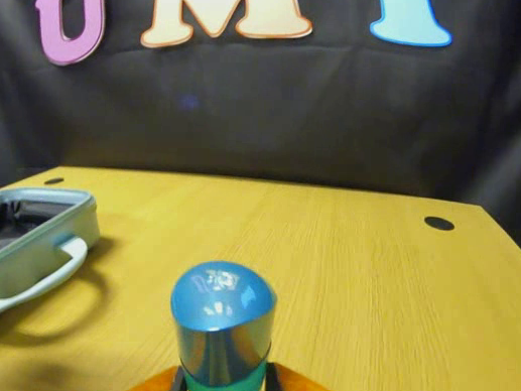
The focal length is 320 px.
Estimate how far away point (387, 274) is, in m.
0.363
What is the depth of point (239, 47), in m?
0.586
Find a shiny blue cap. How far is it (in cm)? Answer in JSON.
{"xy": [223, 297], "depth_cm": 9.8}
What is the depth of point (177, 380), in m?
0.126
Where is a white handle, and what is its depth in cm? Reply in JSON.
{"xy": [76, 247], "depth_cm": 34.7}
